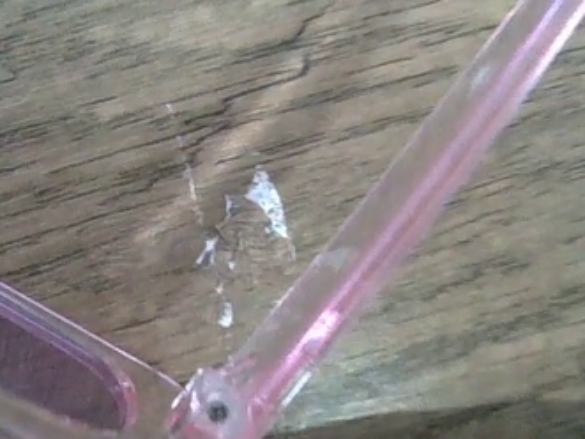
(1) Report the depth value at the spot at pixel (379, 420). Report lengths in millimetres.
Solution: It's roughly 107 millimetres from the lens.
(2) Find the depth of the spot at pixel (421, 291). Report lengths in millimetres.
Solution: That's 108 millimetres.
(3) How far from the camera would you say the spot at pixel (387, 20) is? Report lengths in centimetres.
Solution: It's roughly 10.7 centimetres from the lens.
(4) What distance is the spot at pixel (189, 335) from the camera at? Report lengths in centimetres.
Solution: 10.0 centimetres or so.
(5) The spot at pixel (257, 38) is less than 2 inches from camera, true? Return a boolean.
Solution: false
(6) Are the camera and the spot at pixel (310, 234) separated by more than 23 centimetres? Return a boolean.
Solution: false
